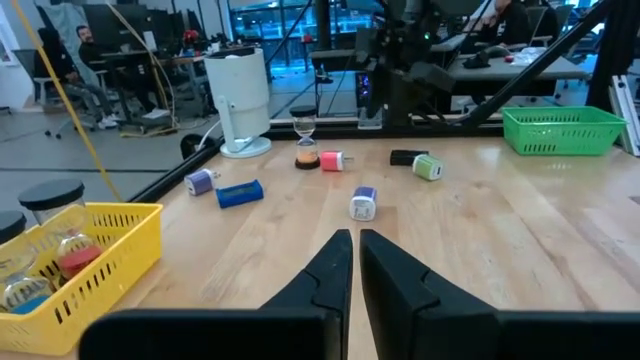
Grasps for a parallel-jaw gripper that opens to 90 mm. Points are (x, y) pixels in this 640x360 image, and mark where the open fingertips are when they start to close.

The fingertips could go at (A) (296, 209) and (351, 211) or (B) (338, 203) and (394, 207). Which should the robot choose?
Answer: B

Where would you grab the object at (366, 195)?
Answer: [[341, 208], [384, 208]]

